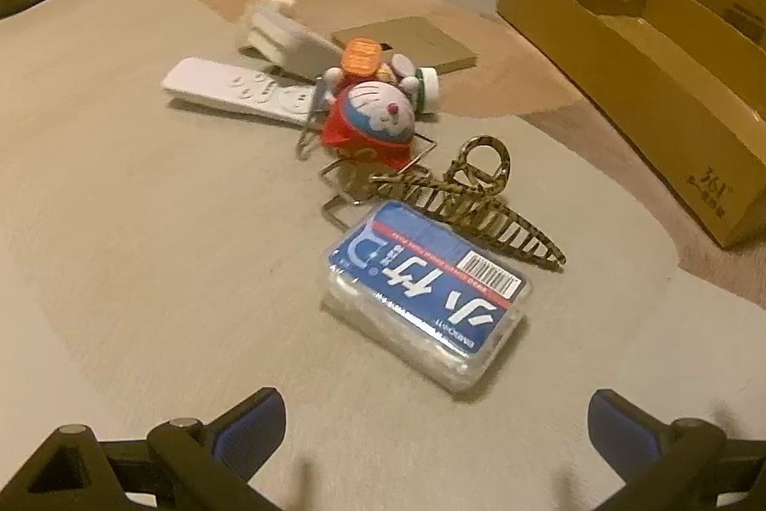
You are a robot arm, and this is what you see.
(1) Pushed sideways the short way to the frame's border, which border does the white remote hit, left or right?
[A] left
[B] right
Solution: A
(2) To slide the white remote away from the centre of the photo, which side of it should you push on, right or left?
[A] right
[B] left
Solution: A
